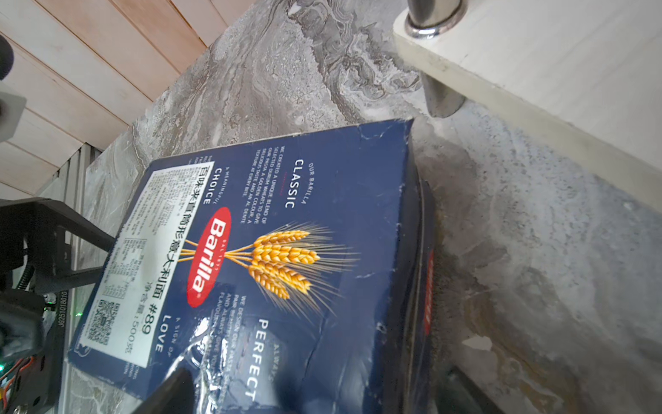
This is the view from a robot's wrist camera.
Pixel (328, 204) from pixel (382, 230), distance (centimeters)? 2.9 centimeters
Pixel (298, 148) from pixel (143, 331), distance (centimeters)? 12.2 centimeters
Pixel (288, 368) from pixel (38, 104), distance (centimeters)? 59.1 centimeters
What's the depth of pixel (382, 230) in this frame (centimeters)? 11.5 centimeters
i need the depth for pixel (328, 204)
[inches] 5.2 inches
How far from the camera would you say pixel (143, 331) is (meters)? 0.142 meters
